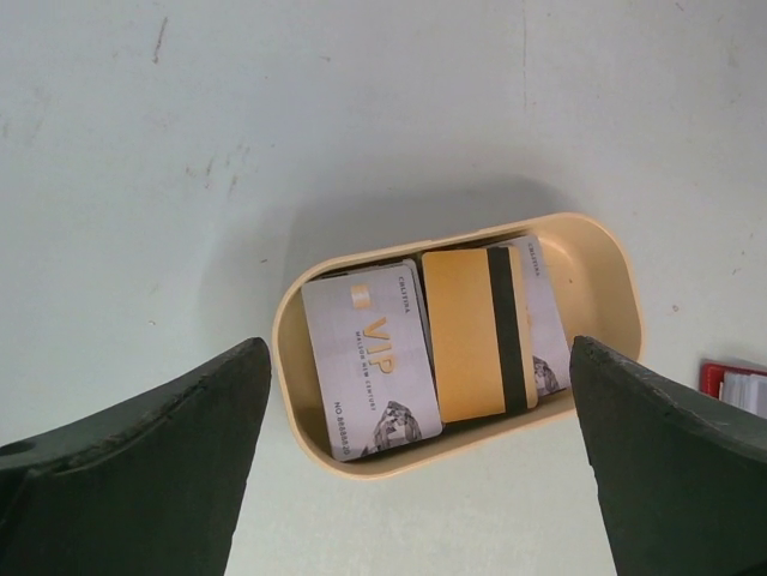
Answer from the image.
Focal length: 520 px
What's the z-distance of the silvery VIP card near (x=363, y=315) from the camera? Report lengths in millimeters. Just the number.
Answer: 249
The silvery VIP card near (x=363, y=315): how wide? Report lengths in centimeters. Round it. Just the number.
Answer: 5
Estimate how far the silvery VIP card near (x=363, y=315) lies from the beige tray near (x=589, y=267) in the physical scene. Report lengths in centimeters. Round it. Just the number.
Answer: 14
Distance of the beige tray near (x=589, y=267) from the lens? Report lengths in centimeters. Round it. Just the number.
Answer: 30
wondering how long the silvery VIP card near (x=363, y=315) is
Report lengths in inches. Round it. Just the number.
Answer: 3
